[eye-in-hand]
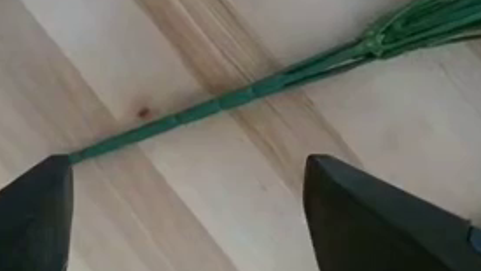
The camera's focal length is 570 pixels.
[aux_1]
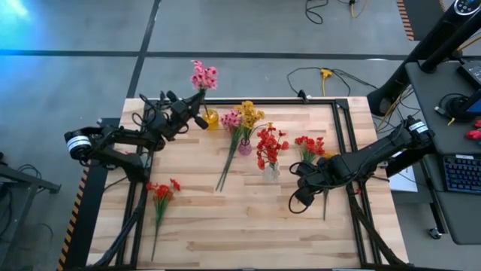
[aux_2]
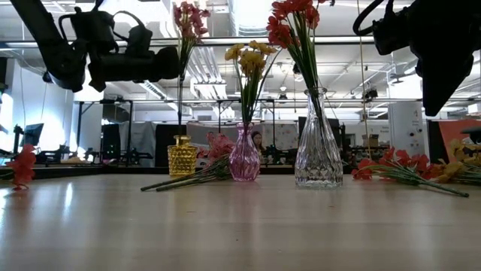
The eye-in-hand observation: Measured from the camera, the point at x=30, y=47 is 19.4 cm away.
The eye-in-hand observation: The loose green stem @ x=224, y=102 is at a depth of 20.4 cm.
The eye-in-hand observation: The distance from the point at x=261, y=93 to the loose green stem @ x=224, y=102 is 1.3 cm.
